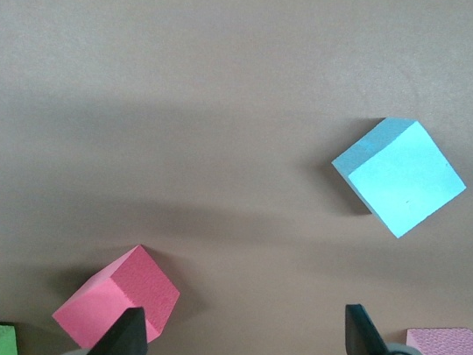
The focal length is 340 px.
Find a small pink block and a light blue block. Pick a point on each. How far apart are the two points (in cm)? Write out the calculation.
Small pink block: at (131, 281), depth ≈ 26.5 cm
Light blue block: at (396, 169), depth ≈ 23.0 cm
Gap in the image plane ≈ 21.3 cm
Depth gap = 26.5 − 23.0 = 3.5 cm
Total distance = √(gap in the image plane² + depth gap²) = √(21.3² + 3.5²) = 21.6 cm
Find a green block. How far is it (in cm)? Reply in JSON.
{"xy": [1, 336], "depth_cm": 31.6}
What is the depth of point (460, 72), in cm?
26.9
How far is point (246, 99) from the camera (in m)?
0.274
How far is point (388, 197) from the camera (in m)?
0.235
